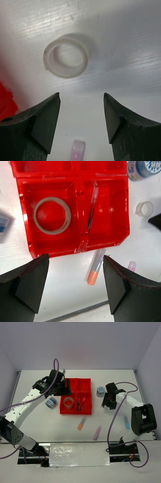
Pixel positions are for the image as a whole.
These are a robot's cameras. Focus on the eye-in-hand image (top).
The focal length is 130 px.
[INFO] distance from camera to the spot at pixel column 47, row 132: 105 mm.
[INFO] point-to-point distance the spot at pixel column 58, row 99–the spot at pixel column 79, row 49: 63 mm.
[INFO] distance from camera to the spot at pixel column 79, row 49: 157 mm.
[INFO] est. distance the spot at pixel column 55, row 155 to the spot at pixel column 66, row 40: 255 mm.
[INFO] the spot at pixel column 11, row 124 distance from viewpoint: 63 mm.
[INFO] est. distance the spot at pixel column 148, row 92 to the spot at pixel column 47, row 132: 142 mm.
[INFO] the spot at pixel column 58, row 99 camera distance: 142 mm.
